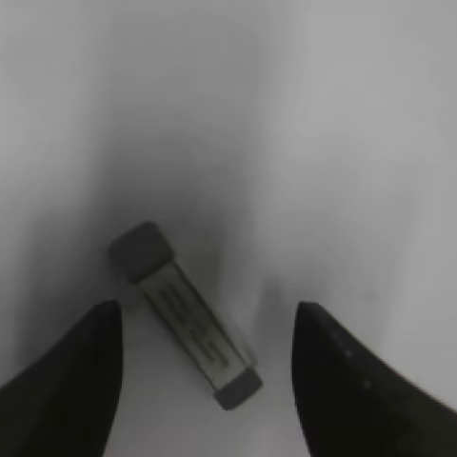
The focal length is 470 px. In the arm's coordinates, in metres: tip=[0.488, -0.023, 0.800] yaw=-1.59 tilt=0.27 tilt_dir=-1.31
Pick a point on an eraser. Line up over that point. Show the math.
Eraser: pixel (183, 324)
Going straight down, the gripper lands at: (185, 293)
Offset right in the picture ≈ -0.001 m
Offset up in the picture ≈ -0.009 m
Picture right, in the arm's axes = (cos(yaw), sin(yaw)) = (cos(-1.59), sin(-1.59)) = (-0.019, -1.000)
Picture up, in the arm's axes = (-sin(yaw), cos(yaw)) = (1.000, -0.019)
Move = offset right · picture right + offset up · picture up = -0.001 · (-0.019, -1.000) + (-0.009) · (1.000, -0.019) = (-0.009, 0.001) m
New position = tip + move = (0.488, -0.023) + (-0.009, 0.001) = (0.479, -0.022) m
Length of the move = √((-0.009)² + 0.001²) = 0.009 m
Lined up already (within 0.02 m)? 0.009 < 0.02, so yes
